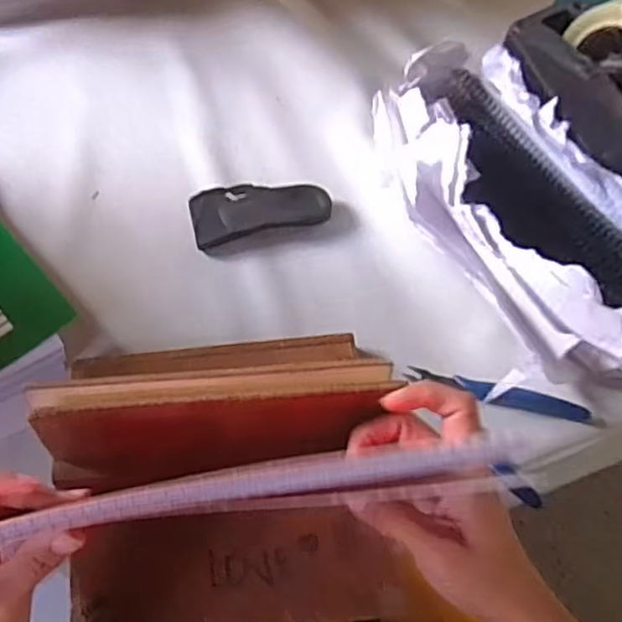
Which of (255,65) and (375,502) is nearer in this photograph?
(375,502)

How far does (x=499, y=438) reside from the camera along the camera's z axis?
1.556 ft

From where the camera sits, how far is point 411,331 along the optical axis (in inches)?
20.74

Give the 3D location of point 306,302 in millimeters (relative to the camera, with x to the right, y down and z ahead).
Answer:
(-9, -5, 532)

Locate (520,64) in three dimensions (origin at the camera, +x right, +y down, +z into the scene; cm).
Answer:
(16.4, -19.9, 58.6)

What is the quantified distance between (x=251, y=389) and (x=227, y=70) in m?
0.44

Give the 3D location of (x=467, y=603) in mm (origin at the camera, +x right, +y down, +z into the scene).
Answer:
(74, 147, 323)

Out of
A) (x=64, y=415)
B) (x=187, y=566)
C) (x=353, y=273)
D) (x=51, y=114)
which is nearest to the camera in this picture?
(x=64, y=415)

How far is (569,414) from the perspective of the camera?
48.7cm

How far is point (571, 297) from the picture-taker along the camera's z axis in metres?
0.48

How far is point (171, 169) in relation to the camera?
596 mm

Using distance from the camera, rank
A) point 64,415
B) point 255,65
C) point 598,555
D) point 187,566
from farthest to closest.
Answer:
1. point 598,555
2. point 255,65
3. point 187,566
4. point 64,415

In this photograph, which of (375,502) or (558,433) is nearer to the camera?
(375,502)

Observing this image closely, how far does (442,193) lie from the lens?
0.53 metres

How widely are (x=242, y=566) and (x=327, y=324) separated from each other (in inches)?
8.13

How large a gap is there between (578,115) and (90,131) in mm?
424

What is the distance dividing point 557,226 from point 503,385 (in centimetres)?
17.8

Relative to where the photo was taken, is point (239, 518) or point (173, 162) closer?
point (239, 518)

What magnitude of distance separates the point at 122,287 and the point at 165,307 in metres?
0.04

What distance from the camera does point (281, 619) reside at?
1.254ft

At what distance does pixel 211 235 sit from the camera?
0.55 metres

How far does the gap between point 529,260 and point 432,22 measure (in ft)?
1.08

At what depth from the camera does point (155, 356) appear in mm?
463
